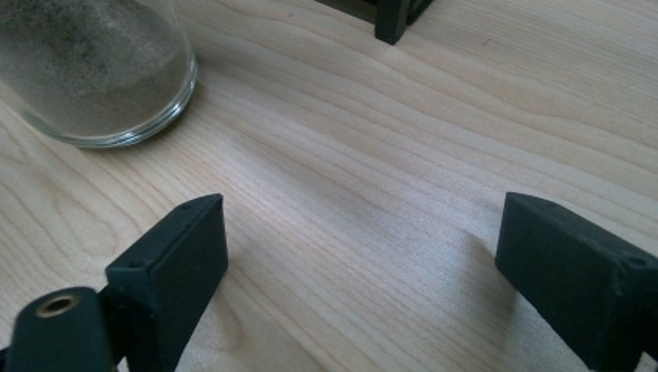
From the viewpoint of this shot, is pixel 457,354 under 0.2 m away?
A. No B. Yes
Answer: B.
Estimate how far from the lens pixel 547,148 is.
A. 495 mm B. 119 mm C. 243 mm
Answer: B.
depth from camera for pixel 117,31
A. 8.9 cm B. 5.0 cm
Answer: A.
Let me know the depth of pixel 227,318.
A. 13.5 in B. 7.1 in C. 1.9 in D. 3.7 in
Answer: D.
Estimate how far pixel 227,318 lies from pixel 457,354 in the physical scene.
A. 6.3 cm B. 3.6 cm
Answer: A.
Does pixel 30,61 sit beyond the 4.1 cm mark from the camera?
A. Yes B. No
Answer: A.
